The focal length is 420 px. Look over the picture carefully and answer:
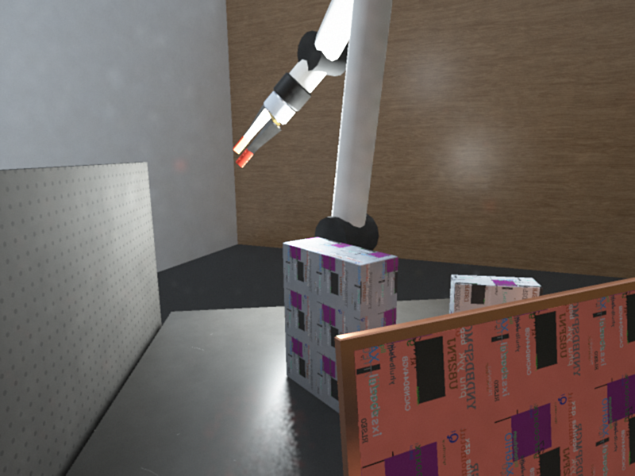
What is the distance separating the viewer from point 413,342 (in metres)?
0.275

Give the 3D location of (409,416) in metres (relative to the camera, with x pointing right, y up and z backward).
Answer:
(0.061, -0.119, -0.276)

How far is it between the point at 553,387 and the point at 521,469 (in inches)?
2.64

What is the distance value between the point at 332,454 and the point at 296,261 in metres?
0.236

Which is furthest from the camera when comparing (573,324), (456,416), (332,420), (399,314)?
(399,314)

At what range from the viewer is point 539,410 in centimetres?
32.3

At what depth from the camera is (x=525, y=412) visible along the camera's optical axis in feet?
1.042

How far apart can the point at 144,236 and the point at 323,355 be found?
0.454 metres

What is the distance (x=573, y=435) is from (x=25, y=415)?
1.649 feet

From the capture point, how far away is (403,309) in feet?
2.904

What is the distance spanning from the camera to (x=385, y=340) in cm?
26.7

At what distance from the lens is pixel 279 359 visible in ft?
2.201

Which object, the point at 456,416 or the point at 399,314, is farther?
the point at 399,314

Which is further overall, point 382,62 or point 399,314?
point 399,314

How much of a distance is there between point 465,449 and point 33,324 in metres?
0.424

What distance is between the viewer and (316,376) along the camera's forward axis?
559 mm

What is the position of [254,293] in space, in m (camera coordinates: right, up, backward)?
(-0.431, -0.382, -2.836)

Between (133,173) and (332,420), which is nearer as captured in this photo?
(332,420)

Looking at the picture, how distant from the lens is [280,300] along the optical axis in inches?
106.58

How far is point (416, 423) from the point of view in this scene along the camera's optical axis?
0.912 feet

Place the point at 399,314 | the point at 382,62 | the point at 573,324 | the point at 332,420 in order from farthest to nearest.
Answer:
the point at 399,314
the point at 382,62
the point at 332,420
the point at 573,324

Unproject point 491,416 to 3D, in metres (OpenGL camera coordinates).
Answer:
(0.128, -0.131, -0.304)

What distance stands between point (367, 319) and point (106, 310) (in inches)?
15.39
